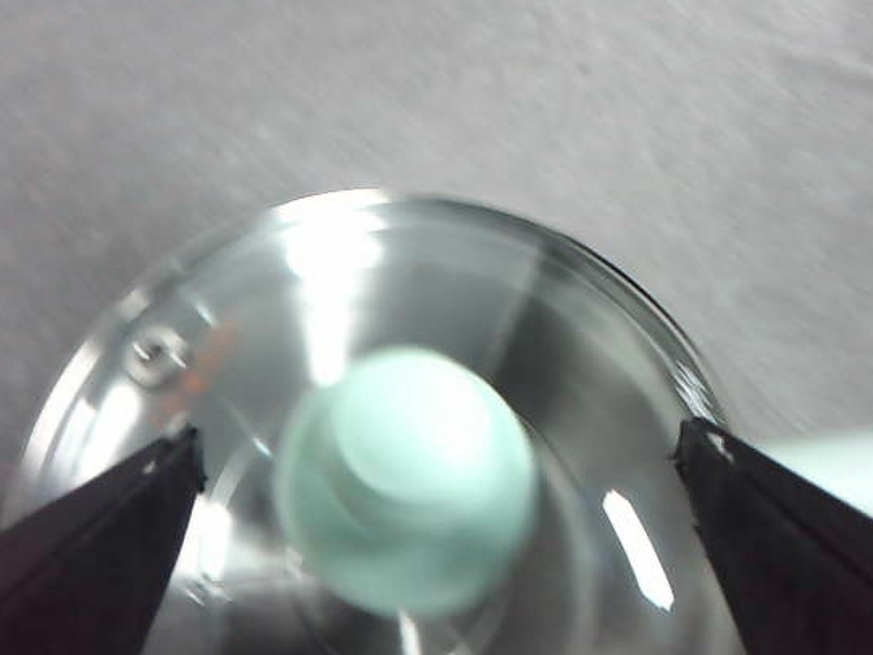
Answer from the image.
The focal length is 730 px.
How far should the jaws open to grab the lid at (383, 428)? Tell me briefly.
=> About 46mm.
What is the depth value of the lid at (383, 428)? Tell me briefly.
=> 122mm, roughly.
